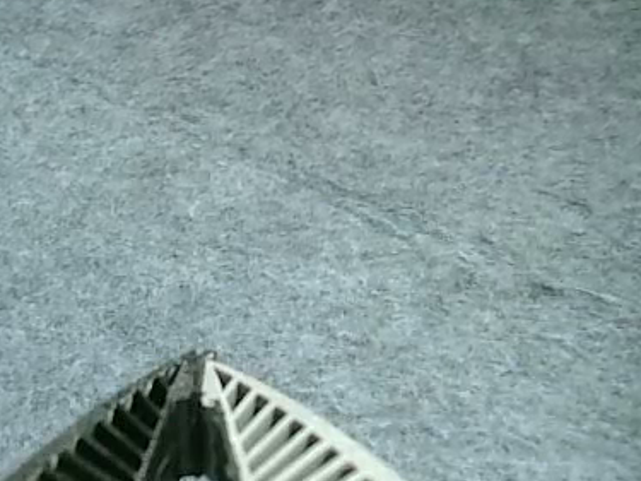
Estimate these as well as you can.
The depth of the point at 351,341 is 0.23 metres.
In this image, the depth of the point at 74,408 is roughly 0.21 metres.
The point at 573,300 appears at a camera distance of 0.23 metres.
